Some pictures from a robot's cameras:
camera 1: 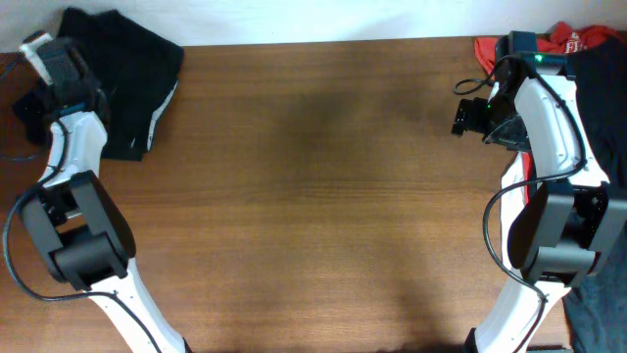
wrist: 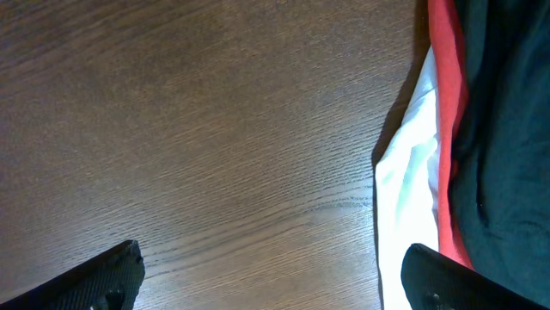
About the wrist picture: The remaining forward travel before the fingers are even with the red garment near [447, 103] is 11.2 cm.
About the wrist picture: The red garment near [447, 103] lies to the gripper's right.
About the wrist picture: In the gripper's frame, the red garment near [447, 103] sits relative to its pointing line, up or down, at 2.5 cm up.
